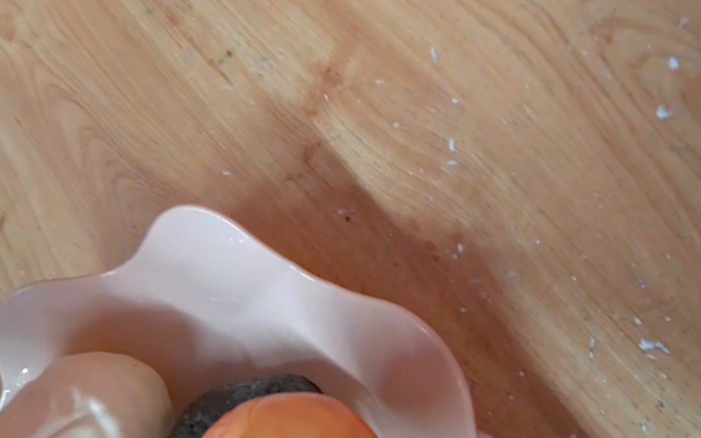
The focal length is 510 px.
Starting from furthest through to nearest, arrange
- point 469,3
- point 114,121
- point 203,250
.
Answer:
1. point 114,121
2. point 469,3
3. point 203,250

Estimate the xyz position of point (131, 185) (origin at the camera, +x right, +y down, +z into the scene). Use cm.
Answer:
(-12.6, -1.8, 27.5)

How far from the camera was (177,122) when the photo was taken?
27.2 cm

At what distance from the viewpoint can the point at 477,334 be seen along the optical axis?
219mm

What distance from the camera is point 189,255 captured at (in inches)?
7.76

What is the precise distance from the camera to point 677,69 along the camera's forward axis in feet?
0.711

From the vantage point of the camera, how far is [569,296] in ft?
0.701

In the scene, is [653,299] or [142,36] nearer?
[653,299]

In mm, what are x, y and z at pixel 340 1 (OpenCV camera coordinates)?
(-7, -99, 257)

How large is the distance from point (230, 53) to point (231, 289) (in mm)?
128

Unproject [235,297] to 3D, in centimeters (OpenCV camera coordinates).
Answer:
(-5.0, 3.1, 20.8)

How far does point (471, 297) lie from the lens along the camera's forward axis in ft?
0.728

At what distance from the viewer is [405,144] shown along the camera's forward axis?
0.238 m

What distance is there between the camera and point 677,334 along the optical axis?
8.02 inches

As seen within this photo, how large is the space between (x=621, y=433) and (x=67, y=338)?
0.734 feet

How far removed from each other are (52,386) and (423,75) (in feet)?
0.646

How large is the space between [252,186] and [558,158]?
0.136 metres

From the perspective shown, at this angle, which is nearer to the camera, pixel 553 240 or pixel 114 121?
pixel 553 240

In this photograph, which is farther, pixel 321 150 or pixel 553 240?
pixel 321 150

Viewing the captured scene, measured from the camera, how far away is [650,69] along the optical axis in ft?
0.719

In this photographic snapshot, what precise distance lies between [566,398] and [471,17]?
15.3 centimetres

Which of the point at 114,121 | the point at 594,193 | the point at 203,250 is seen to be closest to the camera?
the point at 203,250

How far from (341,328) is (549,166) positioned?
0.106 m
